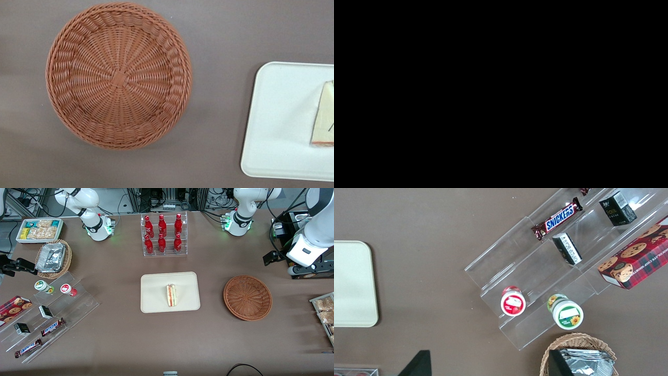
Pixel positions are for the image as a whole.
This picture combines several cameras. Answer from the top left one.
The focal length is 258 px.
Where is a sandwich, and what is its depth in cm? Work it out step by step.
Pixel: (328, 114)
Edges: (326, 82), (326, 145)
Span in pixels = 145 - 82 = 63 px
Physical span ~ 13.9 cm
Depth = focal length * physical span / span in pixels = 258 * 13.9 / 63 = 56.9 cm
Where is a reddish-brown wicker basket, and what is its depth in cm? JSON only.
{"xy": [118, 84], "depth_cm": 56.0}
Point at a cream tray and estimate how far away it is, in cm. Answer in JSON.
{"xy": [281, 126], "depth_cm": 57.5}
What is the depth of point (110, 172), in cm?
63.3
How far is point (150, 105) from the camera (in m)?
0.567
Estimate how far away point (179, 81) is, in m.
0.524
